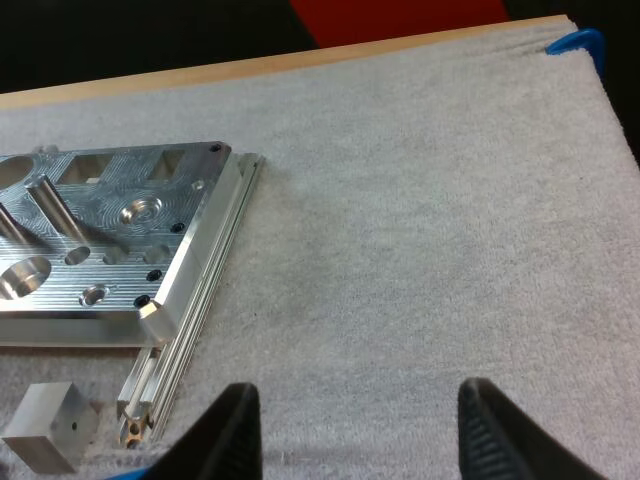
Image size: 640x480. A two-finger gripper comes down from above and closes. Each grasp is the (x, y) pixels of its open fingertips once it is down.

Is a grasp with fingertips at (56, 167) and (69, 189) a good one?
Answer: No

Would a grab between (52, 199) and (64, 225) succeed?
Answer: Yes

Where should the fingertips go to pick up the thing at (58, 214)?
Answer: [[33, 214], [78, 211]]

